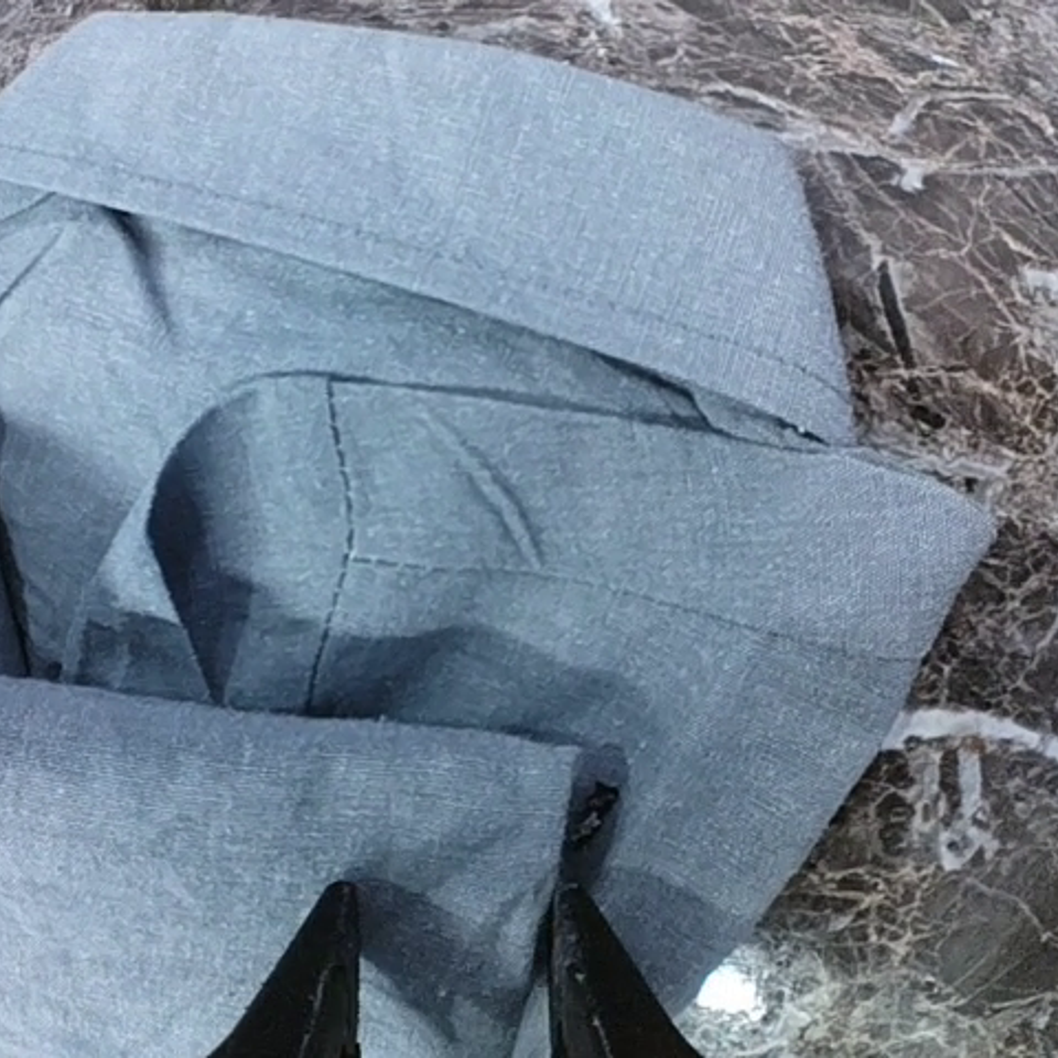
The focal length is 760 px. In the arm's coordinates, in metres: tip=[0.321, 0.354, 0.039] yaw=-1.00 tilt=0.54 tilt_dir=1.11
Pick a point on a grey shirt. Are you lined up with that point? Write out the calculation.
Grey shirt: pixel (362, 472)
Spot straight below the gripper: (454, 913)
Error right in the picture ≈ -0.015 m
Error up in the picture ≈ 0.060 m
Picture right, in the arm's axes = (cos(yaw), sin(yaw)) = (cos(-1.00), sin(-1.00)) = (0.540, -0.841)
Picture up, in the arm's axes = (-sin(yaw), cos(yaw)) = (0.841, 0.540)
Move = error right · picture right + error up · picture up = -0.015 · (0.540, -0.841) + 0.060 · (0.841, 0.540) = (0.042, 0.045) m
New position = tip + move = (0.321, 0.354) + (0.042, 0.045) = (0.363, 0.399) m
Length of the move = √(0.042² + 0.045²) = 0.062 m
Lined up (within 0.02 m)? 0.062 ≥ 0.02, so no
